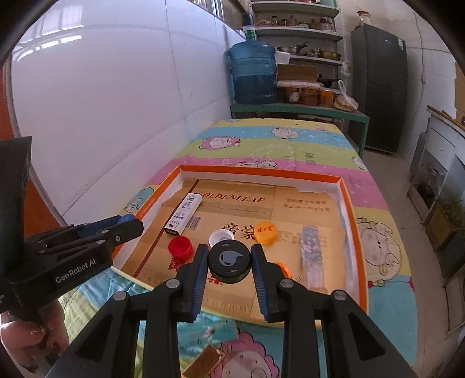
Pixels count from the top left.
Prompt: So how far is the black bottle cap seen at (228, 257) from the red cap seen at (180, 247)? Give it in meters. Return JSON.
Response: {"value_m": 0.123}

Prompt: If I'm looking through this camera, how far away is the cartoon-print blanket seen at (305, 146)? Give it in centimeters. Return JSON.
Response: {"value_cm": 43.0}

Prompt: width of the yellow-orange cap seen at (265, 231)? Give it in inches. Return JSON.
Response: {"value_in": 1.1}

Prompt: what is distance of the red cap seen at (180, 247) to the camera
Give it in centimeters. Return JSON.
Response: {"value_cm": 21.9}

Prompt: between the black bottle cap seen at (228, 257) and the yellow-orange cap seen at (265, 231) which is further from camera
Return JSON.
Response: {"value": "yellow-orange cap"}

